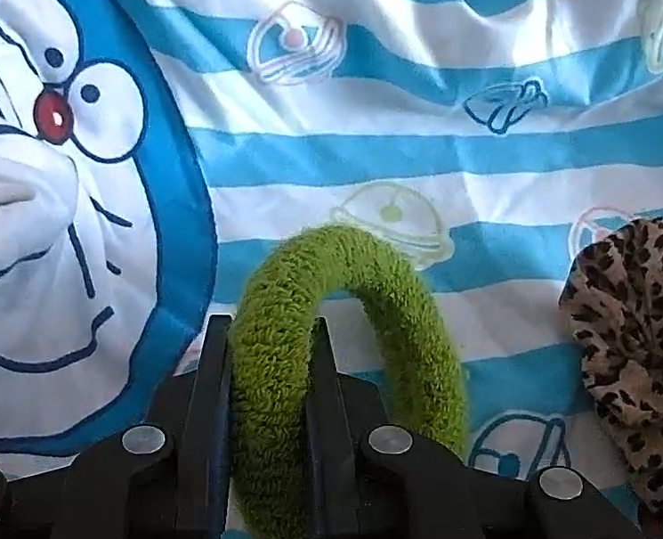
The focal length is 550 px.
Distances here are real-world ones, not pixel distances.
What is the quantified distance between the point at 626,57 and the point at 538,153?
0.169ft

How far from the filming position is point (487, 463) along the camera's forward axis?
0.13 m

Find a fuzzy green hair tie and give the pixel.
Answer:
(272, 396)

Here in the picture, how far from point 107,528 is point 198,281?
10.8cm

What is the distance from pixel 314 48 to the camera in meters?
0.17

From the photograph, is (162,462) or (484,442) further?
(484,442)

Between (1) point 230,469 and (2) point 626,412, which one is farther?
(2) point 626,412

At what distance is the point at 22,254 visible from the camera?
11.4 centimetres

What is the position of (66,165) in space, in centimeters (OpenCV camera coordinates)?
(-7.3, -2.7, 13.7)

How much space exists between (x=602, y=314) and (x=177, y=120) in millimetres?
147

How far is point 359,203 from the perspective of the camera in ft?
0.60

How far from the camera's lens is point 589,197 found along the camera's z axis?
7.33 inches

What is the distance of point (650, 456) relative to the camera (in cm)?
12.4

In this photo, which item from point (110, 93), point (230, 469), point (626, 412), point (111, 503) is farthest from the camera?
point (110, 93)

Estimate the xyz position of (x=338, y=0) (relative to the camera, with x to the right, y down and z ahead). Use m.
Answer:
(0.004, -0.087, 0.164)

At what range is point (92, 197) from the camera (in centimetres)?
16.6

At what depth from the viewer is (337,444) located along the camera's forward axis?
85 millimetres

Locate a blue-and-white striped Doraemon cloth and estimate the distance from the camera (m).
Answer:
[368, 113], 0.193 m

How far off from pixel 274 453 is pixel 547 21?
16.4cm
